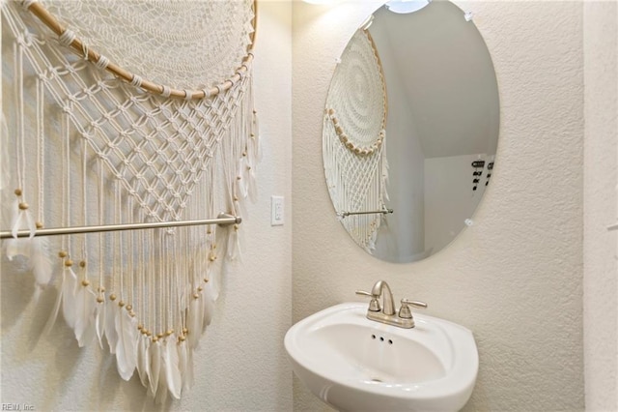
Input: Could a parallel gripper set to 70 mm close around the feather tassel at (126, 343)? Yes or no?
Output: Yes.
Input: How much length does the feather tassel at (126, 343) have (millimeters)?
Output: Approximately 135 mm.
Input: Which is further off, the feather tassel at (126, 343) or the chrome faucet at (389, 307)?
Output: The chrome faucet.
